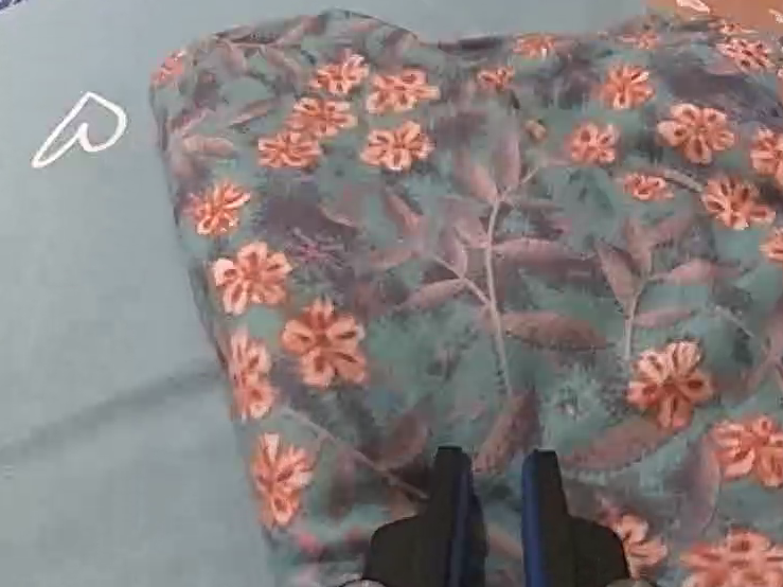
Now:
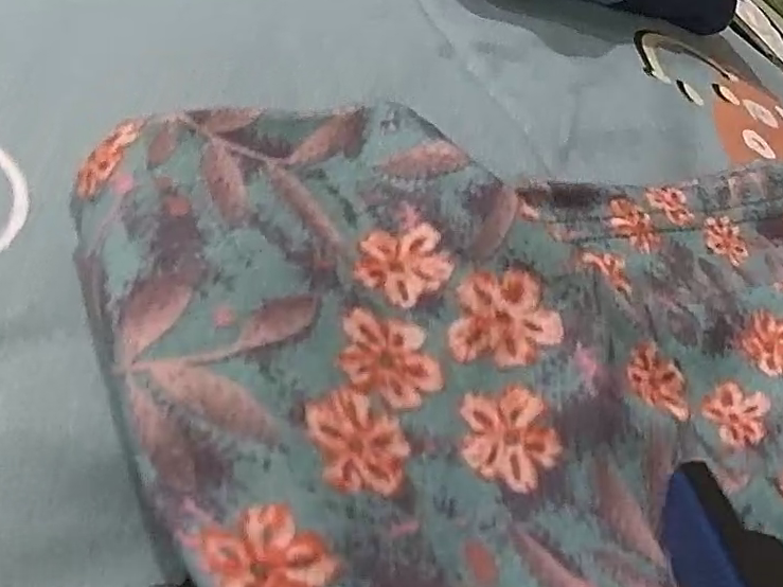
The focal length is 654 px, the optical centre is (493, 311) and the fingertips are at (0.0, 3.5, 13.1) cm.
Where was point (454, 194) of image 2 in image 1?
[374, 39]
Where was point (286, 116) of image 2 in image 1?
[275, 23]
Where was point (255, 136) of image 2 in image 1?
[255, 36]
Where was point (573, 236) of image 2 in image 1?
[474, 64]
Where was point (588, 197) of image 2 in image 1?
[494, 43]
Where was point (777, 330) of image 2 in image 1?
[629, 74]
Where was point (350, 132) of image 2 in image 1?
[316, 25]
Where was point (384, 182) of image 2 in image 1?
[335, 42]
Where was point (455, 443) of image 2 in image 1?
[356, 149]
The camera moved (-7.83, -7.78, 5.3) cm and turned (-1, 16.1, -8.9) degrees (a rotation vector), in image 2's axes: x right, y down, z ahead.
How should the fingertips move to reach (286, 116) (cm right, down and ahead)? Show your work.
Same point in image 1: (275, 23)
Lens distortion: too large to triangulate
Depth by eye ≈ 12.3 cm
Right of the camera ≈ -4.2 cm
Down from the camera ≈ -3.9 cm
From the fingertips = (right, down, depth) - fingertips = (-4.2, -3.9, 12.3) - (0.0, 3.5, 13.1) = (-4.2, -7.4, -0.8) cm
Between the fingers? no
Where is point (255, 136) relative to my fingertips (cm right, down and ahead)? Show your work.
Same point in image 1: (255, 36)
Lens distortion: too large to triangulate
Depth by eye ≈ 11.7 cm
Right of the camera ≈ -4.6 cm
Down from the camera ≈ -3.4 cm
From the fingertips = (right, down, depth) - fingertips = (-4.6, -3.4, 11.7) - (0.0, 3.5, 13.1) = (-4.6, -6.9, -1.4) cm
Between the fingers? no
